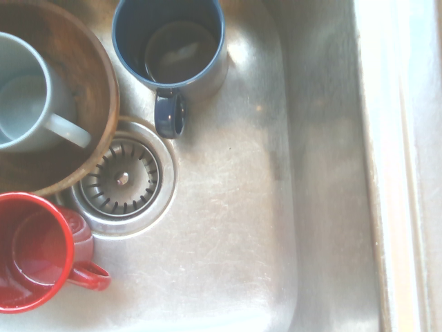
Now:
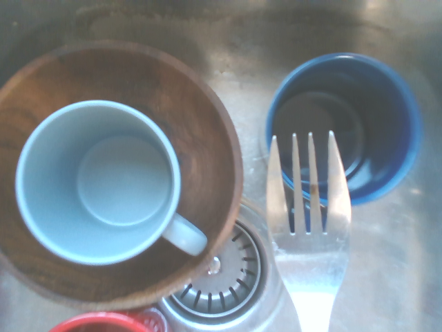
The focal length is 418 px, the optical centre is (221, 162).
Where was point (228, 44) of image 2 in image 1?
out of view
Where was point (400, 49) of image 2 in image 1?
out of view
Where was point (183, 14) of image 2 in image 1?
out of view
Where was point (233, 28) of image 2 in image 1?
out of view
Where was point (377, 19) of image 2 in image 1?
out of view
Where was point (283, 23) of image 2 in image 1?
out of view
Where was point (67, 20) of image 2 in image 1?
out of view
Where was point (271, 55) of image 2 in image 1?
out of view
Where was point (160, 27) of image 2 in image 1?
out of view
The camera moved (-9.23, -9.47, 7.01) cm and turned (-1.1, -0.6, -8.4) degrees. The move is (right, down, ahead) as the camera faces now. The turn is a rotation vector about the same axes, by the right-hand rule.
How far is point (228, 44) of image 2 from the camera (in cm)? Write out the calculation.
Same point in image 1: out of view, so can't triangulate
Depth by eye ≈ 36.6 cm
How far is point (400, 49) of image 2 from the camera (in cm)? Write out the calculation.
Same point in image 1: out of view, so can't triangulate
Depth by eye ≈ 36.4 cm
